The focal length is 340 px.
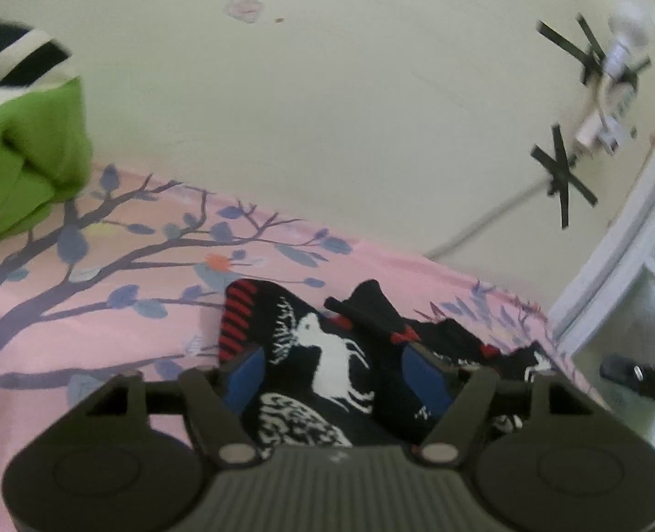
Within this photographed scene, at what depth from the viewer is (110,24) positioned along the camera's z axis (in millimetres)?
234

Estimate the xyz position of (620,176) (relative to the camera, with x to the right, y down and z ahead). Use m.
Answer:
(0.591, -0.186, 0.485)

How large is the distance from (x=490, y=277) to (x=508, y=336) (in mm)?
123

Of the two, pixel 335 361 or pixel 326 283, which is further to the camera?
pixel 326 283

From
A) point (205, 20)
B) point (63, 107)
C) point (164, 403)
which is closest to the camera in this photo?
point (164, 403)

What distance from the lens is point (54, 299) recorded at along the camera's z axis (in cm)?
16.4

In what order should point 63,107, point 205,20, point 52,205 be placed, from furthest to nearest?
point 205,20
point 52,205
point 63,107

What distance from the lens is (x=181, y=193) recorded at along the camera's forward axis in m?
0.355

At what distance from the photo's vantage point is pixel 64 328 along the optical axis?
15.4 cm

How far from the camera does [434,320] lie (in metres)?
0.392

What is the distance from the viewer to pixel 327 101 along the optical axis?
0.344m

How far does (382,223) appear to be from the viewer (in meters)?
0.448

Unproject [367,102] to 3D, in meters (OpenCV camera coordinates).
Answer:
(0.044, -0.184, 0.351)

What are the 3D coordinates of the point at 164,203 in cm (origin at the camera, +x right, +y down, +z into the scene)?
(-17.3, -6.7, 33.1)

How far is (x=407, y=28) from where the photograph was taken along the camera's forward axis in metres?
0.305

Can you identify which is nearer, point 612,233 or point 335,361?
point 335,361

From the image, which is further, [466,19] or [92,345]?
[466,19]

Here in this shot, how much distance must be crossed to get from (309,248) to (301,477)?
0.352m

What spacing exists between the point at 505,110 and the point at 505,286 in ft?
1.065

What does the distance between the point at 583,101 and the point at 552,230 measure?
0.240 m

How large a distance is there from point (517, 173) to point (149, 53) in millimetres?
504

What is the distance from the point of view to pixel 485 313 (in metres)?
0.495

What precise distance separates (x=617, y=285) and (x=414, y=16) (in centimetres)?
63.4
